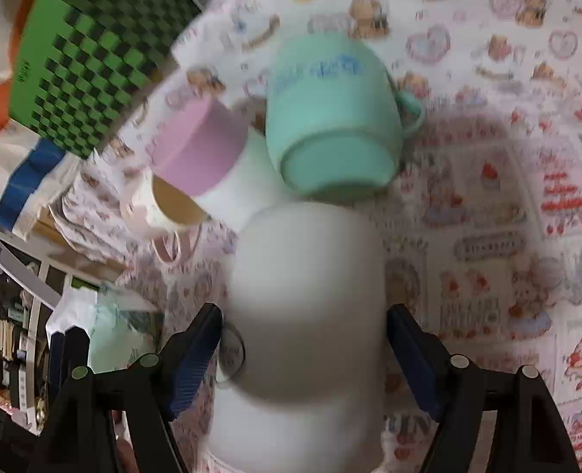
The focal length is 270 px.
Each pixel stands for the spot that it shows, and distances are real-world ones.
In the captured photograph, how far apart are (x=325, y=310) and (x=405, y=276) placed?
8.0 centimetres

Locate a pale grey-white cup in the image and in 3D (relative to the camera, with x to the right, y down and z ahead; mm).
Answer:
[303,313], at (4, 25, 84)

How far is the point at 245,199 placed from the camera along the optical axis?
172 mm

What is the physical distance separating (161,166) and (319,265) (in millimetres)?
116

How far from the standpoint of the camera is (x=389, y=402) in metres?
0.118

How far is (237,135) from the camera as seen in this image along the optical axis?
0.506 feet

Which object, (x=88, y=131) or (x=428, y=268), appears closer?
(x=428, y=268)

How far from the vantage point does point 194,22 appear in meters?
0.139

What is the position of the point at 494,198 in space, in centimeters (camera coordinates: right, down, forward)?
(12.2, -2.3, 12.5)

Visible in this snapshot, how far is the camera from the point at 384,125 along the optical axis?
0.125m

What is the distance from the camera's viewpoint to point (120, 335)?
23.7 centimetres

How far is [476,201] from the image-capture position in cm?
13.2

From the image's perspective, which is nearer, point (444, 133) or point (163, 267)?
point (444, 133)

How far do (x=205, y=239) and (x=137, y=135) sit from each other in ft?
0.431

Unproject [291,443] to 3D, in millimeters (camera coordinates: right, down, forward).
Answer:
(-1, 66, 66)

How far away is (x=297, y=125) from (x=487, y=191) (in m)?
0.120

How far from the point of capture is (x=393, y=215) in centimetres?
16.2

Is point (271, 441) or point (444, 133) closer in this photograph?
point (271, 441)
